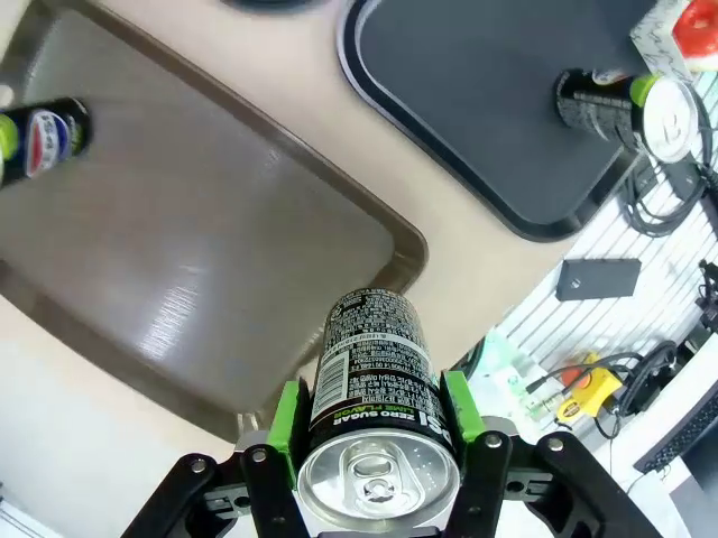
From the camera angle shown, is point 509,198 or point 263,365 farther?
point 263,365

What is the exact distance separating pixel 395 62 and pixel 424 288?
0.188 metres

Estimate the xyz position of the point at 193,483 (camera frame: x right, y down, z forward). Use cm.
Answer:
(-4.3, 5.4, 8.9)

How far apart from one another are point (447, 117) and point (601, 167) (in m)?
0.153

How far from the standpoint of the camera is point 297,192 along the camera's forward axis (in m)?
0.298

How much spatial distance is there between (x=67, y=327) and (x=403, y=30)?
40.0 cm

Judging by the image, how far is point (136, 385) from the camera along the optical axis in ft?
1.155

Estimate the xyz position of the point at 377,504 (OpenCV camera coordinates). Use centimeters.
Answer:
(0.6, 6.9, 10.9)

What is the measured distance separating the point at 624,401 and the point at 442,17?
0.666m

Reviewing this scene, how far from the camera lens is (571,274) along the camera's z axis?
1.710 ft

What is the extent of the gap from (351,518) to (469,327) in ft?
0.932

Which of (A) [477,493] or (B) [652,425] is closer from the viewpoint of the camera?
(A) [477,493]

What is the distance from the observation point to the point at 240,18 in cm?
23.8

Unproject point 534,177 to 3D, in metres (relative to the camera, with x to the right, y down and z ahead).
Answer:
(0.145, -0.080, 0.309)

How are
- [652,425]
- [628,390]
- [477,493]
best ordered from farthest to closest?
[652,425] → [628,390] → [477,493]

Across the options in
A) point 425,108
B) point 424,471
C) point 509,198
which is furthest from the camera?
point 509,198

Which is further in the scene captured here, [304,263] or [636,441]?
[636,441]

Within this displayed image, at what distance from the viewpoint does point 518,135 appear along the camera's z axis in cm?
29.2

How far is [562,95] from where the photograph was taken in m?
0.265

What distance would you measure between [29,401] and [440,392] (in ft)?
1.762

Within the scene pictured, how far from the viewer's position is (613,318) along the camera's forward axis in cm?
57.8

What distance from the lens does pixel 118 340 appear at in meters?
0.347

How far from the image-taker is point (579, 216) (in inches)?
12.79
